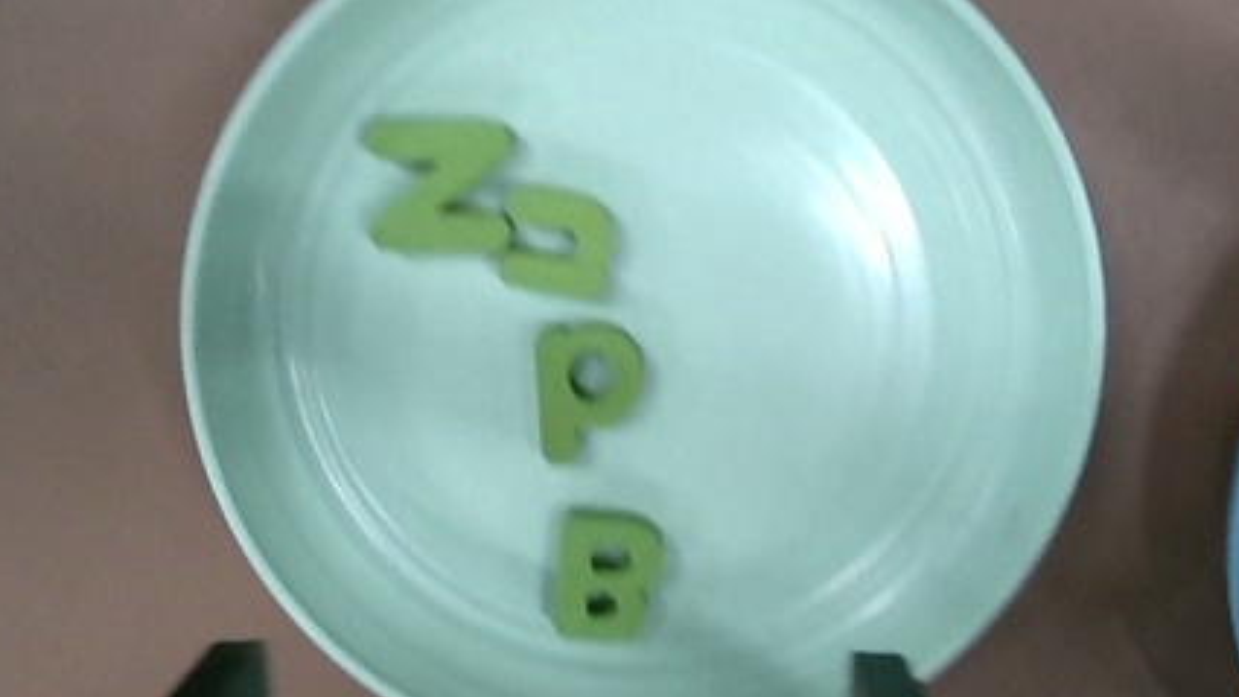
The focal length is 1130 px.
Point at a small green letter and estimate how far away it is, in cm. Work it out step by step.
Position in the image: (610, 561)
Edges: (601, 640), (618, 510)
Span in pixels = √((618 − 601)² + (640 − 510)²) = 131 px
Physical span ≈ 3.2 cm
Distance = focal length × physical span ÷ span in pixels = 1130 × 3.2 ÷ 131 = 27.6 cm
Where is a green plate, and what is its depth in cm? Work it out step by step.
Position in the image: (858, 293)
Edges: (185, 323), (1103, 323)
Span in pixels = 1103 − 185 = 918 px
Physical span ≈ 19.3 cm
Distance = focal length × physical span ÷ span in pixels = 1130 × 19.3 ÷ 918 = 23.8 cm
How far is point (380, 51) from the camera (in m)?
0.241
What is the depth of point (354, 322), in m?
0.258
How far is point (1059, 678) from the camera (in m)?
0.280
